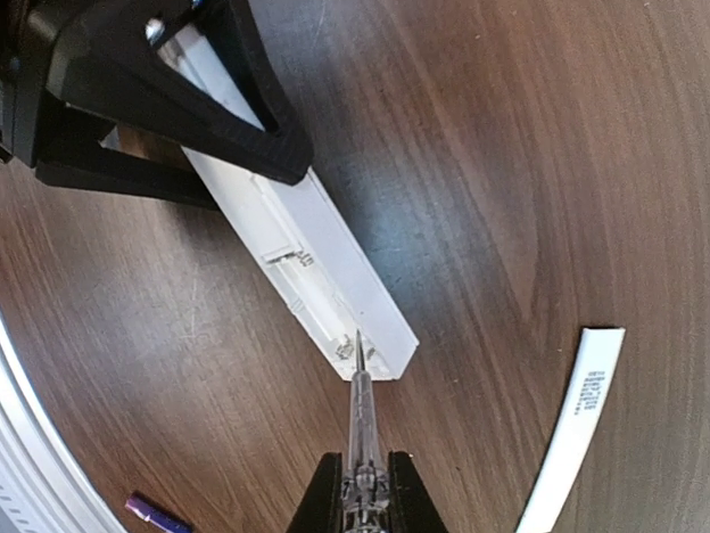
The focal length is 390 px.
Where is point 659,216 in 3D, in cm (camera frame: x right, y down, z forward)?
(17.0, -2.7, 16.8)

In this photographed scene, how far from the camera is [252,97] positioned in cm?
10.4

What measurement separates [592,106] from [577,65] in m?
0.022

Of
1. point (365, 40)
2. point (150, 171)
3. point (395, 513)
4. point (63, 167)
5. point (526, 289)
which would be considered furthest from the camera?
point (526, 289)

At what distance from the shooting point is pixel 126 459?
0.562 feet

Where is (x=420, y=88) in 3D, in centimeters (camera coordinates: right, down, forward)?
(2.8, -7.5, 15.0)

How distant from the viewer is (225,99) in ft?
0.328

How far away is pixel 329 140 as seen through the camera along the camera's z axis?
152mm

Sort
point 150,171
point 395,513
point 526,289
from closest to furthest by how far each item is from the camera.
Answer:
point 395,513, point 150,171, point 526,289

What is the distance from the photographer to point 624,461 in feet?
0.650

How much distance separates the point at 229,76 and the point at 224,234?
0.071 m

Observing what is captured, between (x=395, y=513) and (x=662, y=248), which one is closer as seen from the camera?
(x=395, y=513)

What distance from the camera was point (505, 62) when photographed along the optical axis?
15.0 centimetres

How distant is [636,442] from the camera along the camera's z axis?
7.72 inches

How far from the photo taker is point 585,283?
17.1cm

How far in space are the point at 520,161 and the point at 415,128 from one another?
1.98 inches

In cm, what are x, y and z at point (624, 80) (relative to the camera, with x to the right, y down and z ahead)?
(14.3, -9.9, 15.4)

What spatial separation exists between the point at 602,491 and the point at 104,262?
33.5 cm

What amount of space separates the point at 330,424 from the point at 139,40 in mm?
169

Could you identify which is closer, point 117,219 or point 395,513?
point 395,513

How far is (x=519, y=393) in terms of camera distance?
17.9 cm

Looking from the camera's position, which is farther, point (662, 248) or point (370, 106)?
point (662, 248)

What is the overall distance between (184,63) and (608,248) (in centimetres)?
20.0
